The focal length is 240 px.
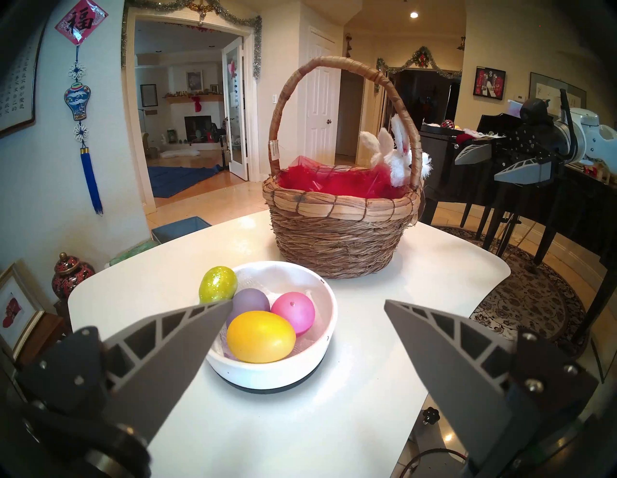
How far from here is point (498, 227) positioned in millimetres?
1480

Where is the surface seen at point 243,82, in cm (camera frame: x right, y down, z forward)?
(-88.7, -215.1, 300.2)

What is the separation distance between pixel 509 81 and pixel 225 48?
3752 mm

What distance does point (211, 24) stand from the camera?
2.08m

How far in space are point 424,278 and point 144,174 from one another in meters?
2.82

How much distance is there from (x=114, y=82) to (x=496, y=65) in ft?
10.89

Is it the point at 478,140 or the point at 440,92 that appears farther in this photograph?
the point at 440,92

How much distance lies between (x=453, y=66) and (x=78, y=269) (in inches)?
201.21

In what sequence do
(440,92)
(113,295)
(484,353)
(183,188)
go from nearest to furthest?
(484,353) → (113,295) → (183,188) → (440,92)

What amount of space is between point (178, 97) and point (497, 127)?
5.67m

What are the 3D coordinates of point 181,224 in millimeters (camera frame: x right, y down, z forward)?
(-862, -97, 1542)

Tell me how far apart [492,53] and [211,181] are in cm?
401.8

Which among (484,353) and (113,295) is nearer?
(484,353)

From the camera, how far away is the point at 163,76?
4.20 metres

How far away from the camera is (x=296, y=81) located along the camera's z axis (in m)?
0.30

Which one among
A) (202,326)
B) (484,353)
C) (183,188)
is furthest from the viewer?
(183,188)

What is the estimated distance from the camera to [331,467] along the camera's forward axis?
14.3cm

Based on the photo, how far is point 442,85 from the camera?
3646 millimetres

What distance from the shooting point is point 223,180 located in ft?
12.02

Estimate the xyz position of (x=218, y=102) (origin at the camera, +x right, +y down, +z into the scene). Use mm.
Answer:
(-1927, -2918, 4697)

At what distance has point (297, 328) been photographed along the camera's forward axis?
19.7 centimetres

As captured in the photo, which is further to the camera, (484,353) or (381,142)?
(381,142)

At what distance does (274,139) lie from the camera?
1.167ft
